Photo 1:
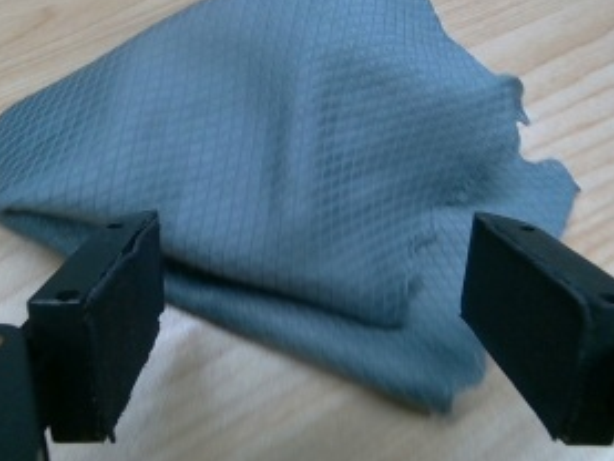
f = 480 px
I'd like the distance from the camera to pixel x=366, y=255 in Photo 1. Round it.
0.10 meters
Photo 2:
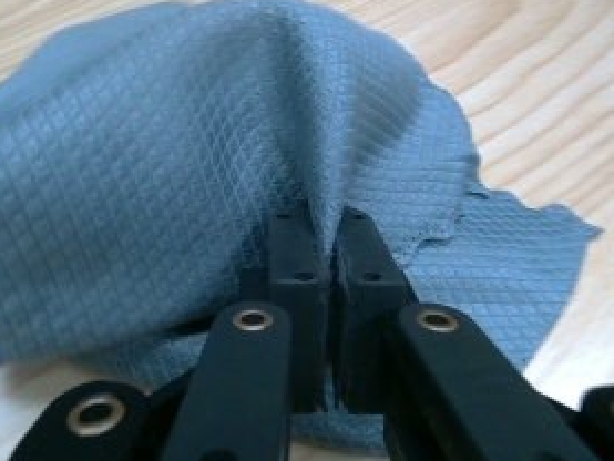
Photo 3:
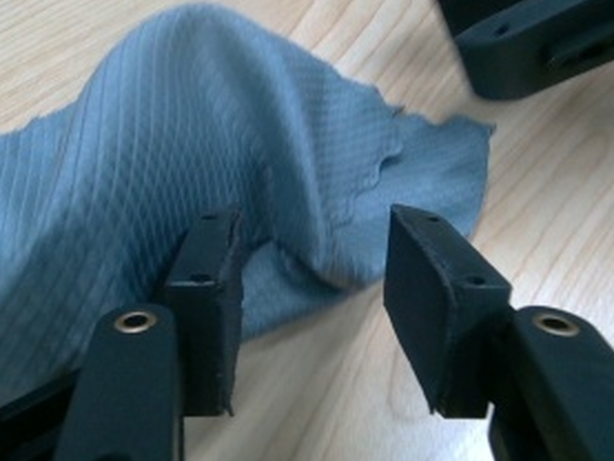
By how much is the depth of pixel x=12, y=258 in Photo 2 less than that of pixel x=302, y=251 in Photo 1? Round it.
0.03 meters
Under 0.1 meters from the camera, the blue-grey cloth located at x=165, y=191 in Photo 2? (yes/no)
yes
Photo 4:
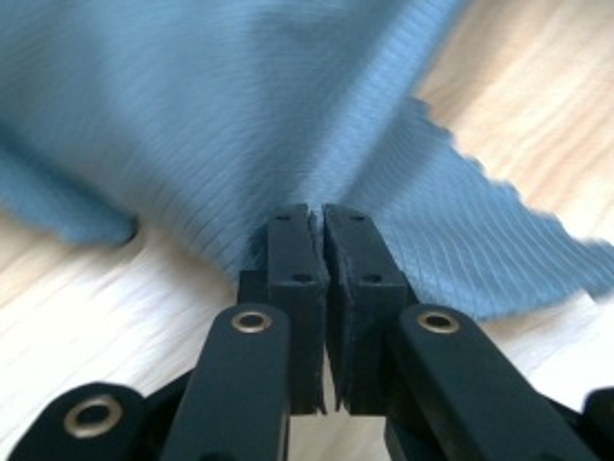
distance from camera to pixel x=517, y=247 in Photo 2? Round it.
0.12 meters
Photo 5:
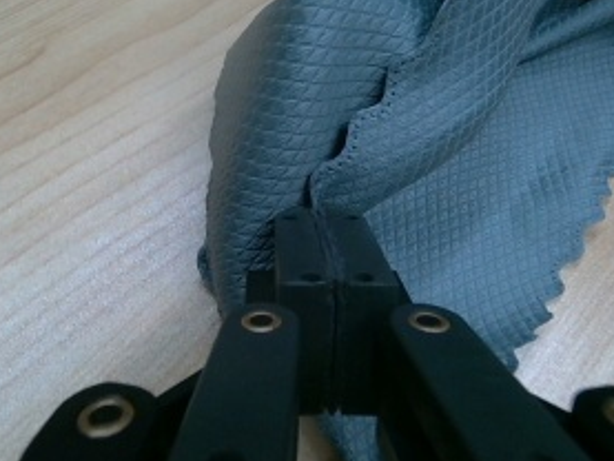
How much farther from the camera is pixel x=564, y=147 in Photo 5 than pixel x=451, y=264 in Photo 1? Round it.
0.03 meters
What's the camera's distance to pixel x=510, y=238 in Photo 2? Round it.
0.12 meters
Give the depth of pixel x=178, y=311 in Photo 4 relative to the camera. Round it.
0.13 meters
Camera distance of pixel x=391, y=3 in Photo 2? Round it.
0.18 meters
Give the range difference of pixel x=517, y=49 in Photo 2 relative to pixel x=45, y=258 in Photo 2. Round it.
0.10 meters
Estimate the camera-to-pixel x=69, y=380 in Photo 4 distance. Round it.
0.12 meters
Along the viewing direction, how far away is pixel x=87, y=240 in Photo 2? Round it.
0.08 meters
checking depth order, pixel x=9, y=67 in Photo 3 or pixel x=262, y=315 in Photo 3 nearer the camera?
pixel x=262, y=315 in Photo 3
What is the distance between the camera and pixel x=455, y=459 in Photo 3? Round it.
0.11 meters
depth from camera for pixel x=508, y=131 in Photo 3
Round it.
0.17 meters
